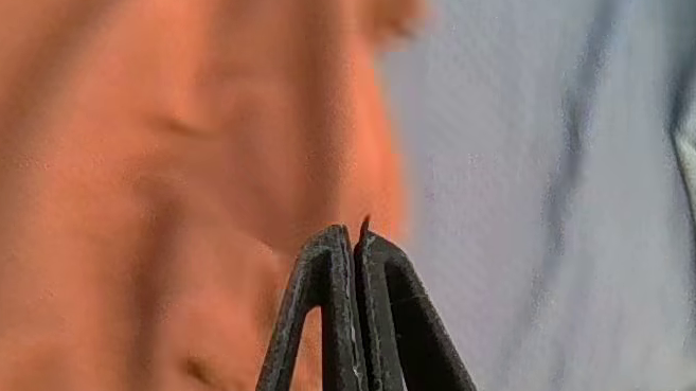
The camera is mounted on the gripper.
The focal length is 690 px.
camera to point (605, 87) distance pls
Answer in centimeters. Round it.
43 cm.
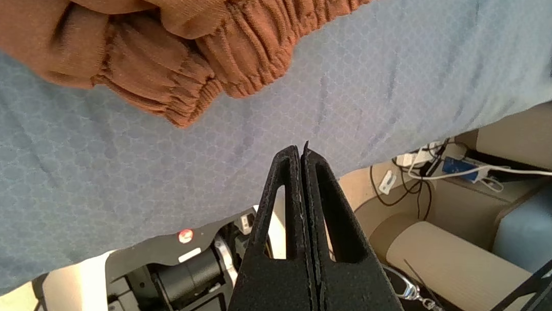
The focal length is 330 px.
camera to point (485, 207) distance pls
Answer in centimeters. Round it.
123 cm.
